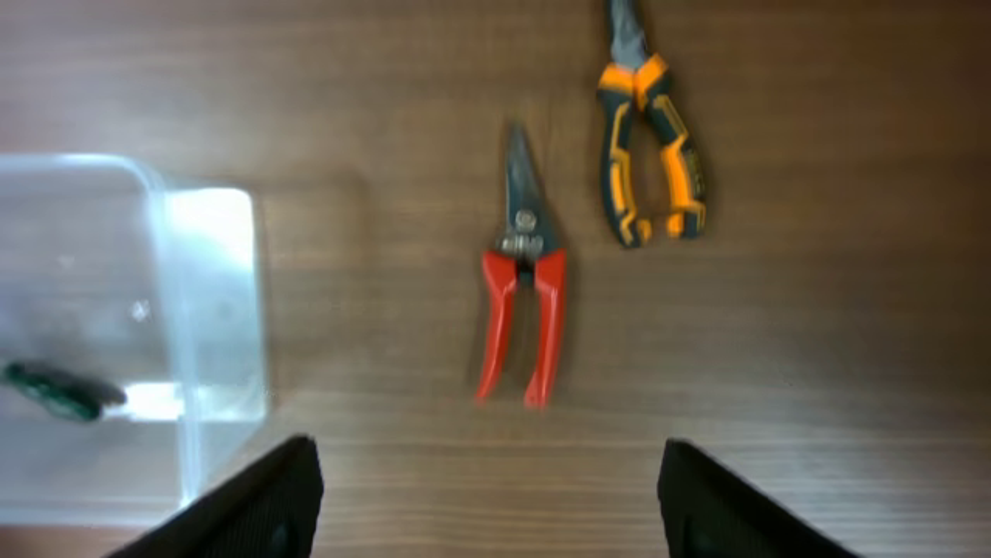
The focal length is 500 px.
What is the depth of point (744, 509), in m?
0.066
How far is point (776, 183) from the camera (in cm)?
29.9
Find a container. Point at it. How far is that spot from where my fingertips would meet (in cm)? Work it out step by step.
Where the fingertips would meet: pixel (489, 462), depth ≈ 9.5 cm
Container: pixel (132, 307), depth ≈ 34.1 cm
Forward = object depth − fingertip depth = 34.1 − 9.5 = 24.6 cm
Right of the fingertips ≈ -24.5 cm
Down from the fingertips ≈ -1.4 cm
Distance = √(forward² + right² + down²) = √(24.6² + (-24.5)² + (-1.4)²) = 34.7 cm
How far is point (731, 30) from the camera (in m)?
0.289
